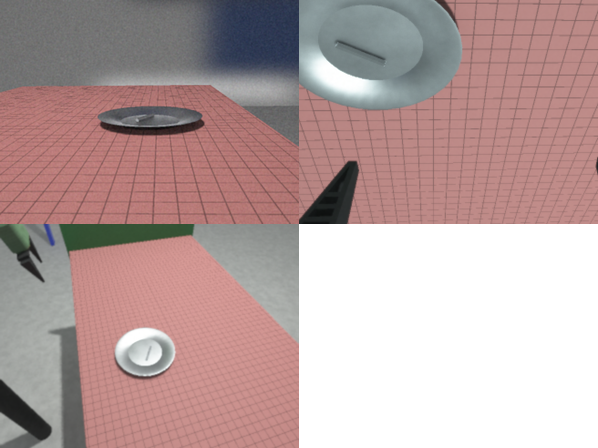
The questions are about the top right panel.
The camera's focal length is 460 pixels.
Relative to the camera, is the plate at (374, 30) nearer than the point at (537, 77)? Yes
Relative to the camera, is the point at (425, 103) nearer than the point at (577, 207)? Yes
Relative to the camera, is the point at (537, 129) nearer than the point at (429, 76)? No
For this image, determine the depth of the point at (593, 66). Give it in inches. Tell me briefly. Estimated at 20.7 in.
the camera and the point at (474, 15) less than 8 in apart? No
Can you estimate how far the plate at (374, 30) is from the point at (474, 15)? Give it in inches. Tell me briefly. That's roughly 4.1 in.
